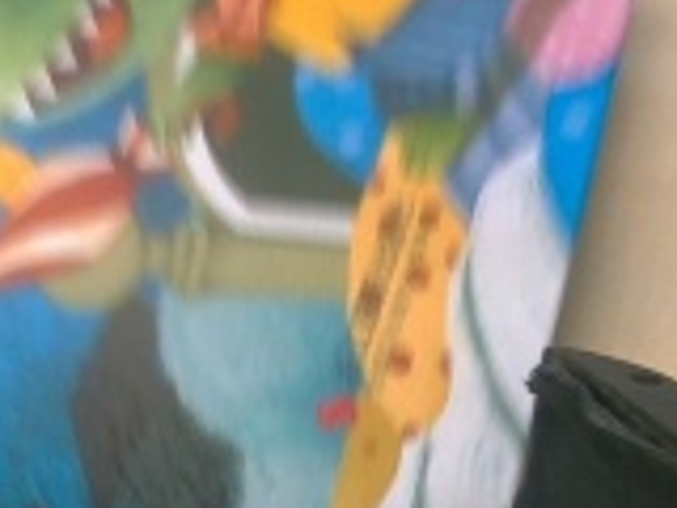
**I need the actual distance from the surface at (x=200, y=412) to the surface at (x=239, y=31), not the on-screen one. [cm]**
The distance is about 6.8 cm.

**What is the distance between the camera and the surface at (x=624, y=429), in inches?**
Estimated at 3.4 in.

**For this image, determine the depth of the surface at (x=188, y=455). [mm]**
133 mm, roughly.

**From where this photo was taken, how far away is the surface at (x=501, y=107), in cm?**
Approximately 15.6 cm.

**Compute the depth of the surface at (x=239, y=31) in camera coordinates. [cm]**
Approximately 16.3 cm.

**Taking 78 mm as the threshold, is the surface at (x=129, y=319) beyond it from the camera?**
yep

